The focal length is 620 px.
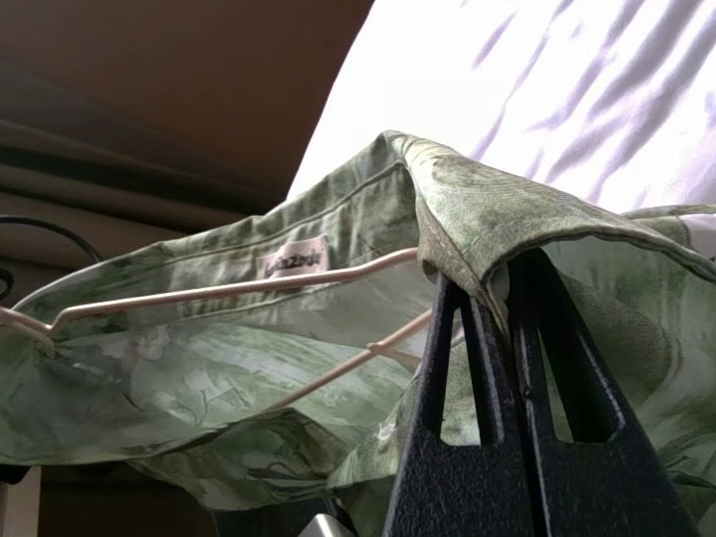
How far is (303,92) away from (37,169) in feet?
1.792

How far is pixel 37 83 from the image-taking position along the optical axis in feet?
4.198

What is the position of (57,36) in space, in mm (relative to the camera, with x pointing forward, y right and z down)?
(1247, -558, -435)

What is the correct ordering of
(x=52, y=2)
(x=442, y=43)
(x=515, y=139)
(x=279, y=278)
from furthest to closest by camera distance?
(x=52, y=2), (x=442, y=43), (x=515, y=139), (x=279, y=278)

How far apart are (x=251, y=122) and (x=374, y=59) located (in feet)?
2.716

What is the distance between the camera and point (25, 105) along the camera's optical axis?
4.173ft

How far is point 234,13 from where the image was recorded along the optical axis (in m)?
1.301

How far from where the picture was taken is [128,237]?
4.408 ft

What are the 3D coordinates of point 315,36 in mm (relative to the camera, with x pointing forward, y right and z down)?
(1364, -87, -503)

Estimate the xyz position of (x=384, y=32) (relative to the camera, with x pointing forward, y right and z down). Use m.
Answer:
(0.635, 0.029, -0.242)

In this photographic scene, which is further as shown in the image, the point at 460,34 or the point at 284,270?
the point at 460,34

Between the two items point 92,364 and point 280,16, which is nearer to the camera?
point 92,364

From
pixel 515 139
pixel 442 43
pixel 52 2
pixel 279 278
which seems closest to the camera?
pixel 279 278

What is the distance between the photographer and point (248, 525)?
664 mm

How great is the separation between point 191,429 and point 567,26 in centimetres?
35.3

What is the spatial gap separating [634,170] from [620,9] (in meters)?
0.114

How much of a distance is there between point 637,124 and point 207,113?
1.173m

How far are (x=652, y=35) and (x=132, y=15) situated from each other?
3.744ft

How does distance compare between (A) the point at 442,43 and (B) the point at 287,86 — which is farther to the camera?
(B) the point at 287,86

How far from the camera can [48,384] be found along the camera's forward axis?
285 mm

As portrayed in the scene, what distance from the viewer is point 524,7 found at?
1.533 feet

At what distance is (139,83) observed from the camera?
4.341ft

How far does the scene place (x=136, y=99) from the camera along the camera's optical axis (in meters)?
1.339
